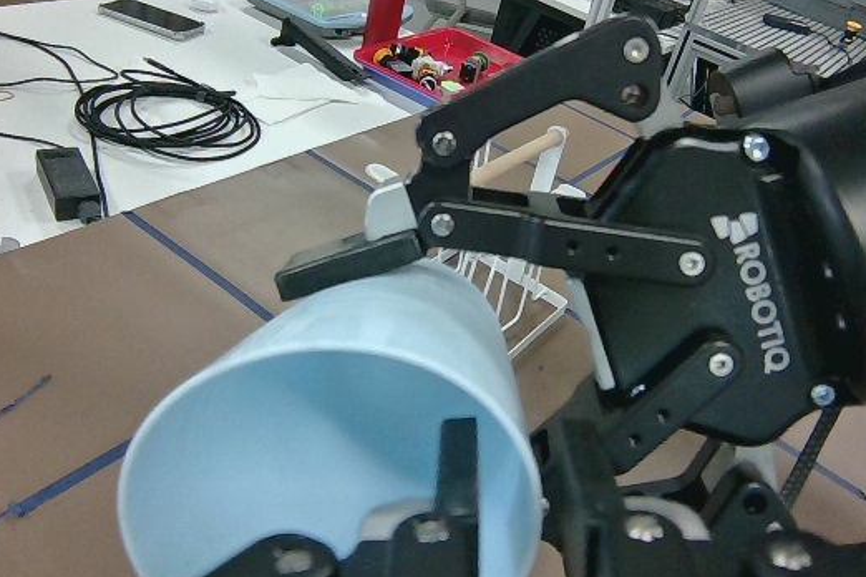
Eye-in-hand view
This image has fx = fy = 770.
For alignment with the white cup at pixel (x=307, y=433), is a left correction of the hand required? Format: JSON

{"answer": true}

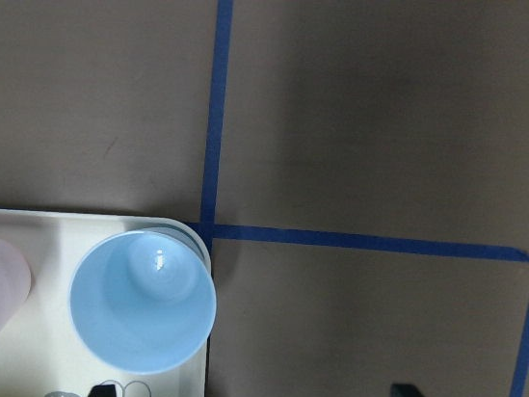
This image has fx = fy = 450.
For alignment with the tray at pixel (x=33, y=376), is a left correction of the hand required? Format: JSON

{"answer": true}

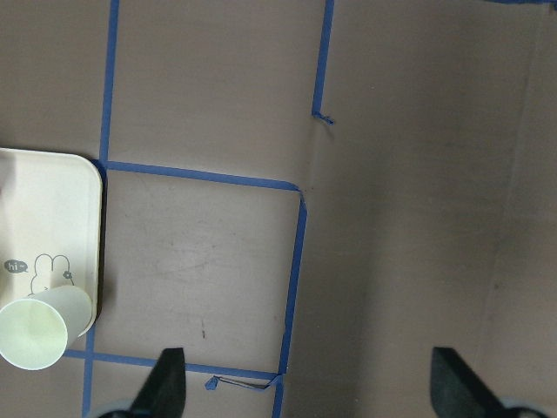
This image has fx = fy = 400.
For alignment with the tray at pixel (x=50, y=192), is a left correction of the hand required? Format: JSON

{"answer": true}

